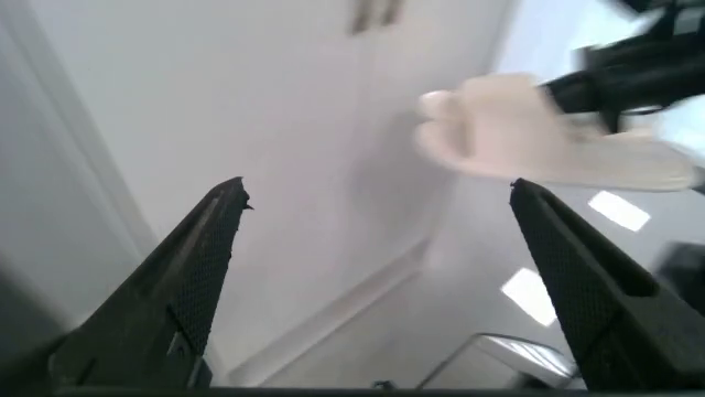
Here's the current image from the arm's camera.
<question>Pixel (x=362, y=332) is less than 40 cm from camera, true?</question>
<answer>nope</answer>
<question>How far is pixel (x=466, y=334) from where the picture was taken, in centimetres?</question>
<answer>76.1 cm</answer>
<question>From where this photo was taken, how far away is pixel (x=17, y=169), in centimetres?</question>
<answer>39.8 cm</answer>
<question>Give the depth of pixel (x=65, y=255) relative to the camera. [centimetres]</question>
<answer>49.4 cm</answer>
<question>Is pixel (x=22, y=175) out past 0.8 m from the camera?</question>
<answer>nope</answer>
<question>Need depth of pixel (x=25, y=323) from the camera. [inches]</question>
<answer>19.5 in</answer>
